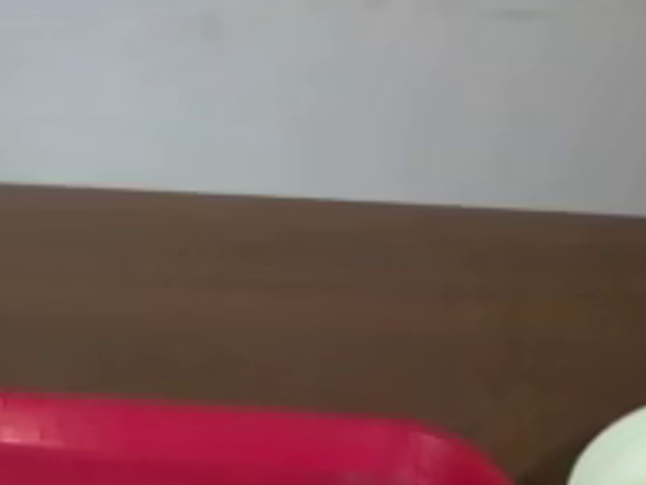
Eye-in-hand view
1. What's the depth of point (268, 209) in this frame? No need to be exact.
61 centimeters.
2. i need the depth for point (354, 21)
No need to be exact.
59 centimeters.
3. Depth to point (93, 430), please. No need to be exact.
40 centimeters.
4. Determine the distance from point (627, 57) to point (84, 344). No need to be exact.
33 centimeters.
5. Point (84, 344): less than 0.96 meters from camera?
Yes.
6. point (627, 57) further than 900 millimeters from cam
No.
